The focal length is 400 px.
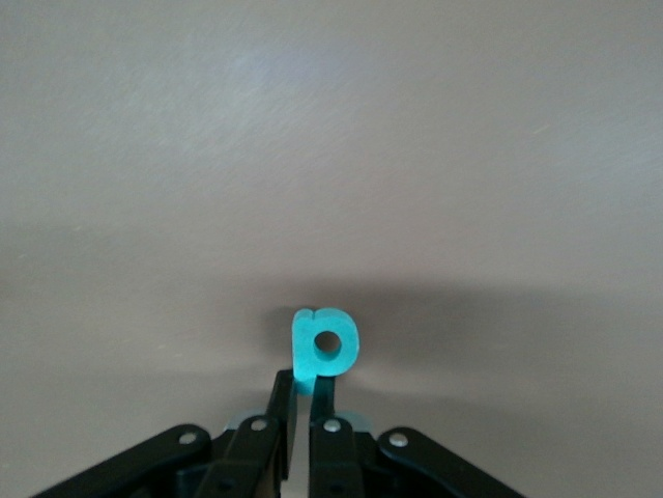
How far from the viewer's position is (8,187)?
159 millimetres

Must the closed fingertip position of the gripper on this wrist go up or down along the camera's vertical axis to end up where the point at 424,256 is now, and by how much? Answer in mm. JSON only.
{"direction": "up", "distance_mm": 57}

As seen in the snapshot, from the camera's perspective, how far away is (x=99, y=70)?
15.4cm

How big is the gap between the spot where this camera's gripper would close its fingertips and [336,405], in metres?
0.01

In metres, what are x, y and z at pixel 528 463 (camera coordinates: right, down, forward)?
(0.085, 0.092, 0.173)

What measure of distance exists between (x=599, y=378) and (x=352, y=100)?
0.15 m

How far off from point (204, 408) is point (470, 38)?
0.18 m

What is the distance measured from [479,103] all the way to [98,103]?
0.489 ft

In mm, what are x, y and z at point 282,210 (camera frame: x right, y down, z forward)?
(-21, -16, 160)

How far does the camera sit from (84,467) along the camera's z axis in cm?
17.1

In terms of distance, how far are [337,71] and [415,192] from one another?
0.184 feet

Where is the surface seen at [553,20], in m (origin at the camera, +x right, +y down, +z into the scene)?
(0.085, -0.089, 0.153)

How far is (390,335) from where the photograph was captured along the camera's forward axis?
166mm

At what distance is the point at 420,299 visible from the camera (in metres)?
0.16

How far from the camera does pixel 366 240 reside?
0.531 feet

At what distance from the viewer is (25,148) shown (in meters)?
0.16

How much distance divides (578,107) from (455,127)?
0.162 feet

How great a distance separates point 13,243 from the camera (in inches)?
6.34

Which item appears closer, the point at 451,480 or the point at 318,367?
the point at 451,480

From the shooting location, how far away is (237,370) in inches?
6.58

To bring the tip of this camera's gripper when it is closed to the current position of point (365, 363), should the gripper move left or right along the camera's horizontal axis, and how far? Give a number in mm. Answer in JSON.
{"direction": "right", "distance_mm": 24}

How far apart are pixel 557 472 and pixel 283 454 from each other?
0.13m

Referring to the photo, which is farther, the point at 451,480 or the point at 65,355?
the point at 65,355

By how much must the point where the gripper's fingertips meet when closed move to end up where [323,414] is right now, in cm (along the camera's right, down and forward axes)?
(0.8, -0.8, -3.6)
